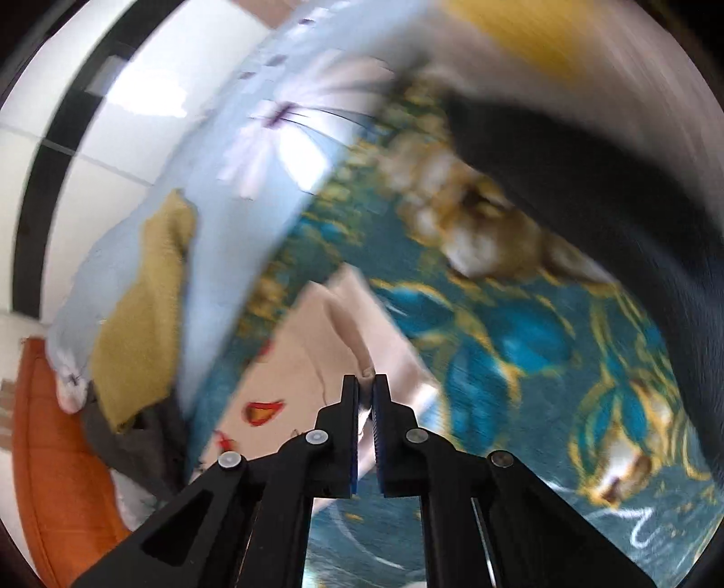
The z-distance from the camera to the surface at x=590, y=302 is 9.2 centimeters.
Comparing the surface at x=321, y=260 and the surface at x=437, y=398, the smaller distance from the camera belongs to the surface at x=437, y=398.
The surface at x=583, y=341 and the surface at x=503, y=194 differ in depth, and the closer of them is the surface at x=583, y=341.
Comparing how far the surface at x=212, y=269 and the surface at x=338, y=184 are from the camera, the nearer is the surface at x=338, y=184.
